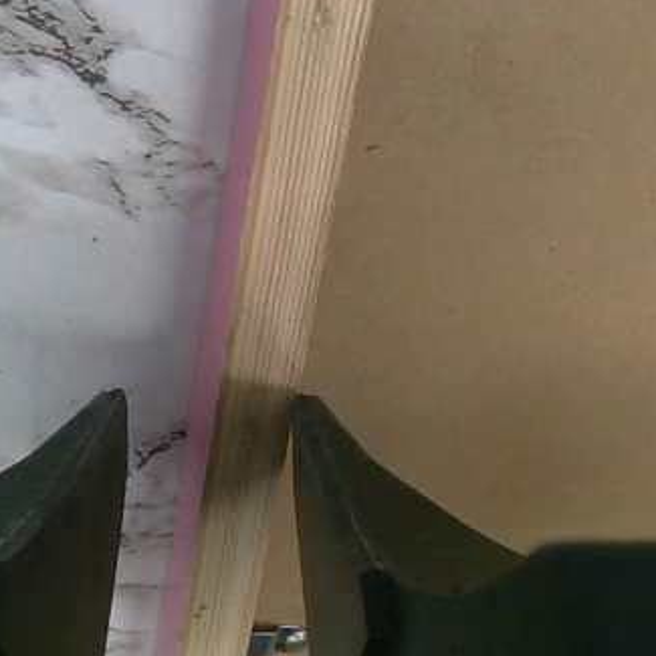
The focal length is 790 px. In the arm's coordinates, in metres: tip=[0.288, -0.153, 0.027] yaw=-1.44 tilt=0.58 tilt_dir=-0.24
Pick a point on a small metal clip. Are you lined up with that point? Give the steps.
Small metal clip: pixel (271, 636)
Spot straight below the gripper: (209, 412)
Error right in the image ≈ 0.014 m
Error up in the image ≈ -0.059 m
Image right, in the arm's axes = (cos(yaw), sin(yaw)) = (cos(-1.44), sin(-1.44)) = (0.130, -0.991)
Image up, in the arm's axes = (-sin(yaw), cos(yaw)) = (0.991, 0.130)
Move = error right × image right + error up × image up = 0.014 × (0.130, -0.991) + (-0.059) × (0.991, 0.130) = (-0.057, -0.022) m
Goal = tip + move = (0.288, -0.153) + (-0.057, -0.022) = (0.231, -0.175) m
Distance to move = √((-0.057)² + (-0.022)²) = 0.061 m
Lined up (within 0.02 m)? 0.061 ≥ 0.02, so no
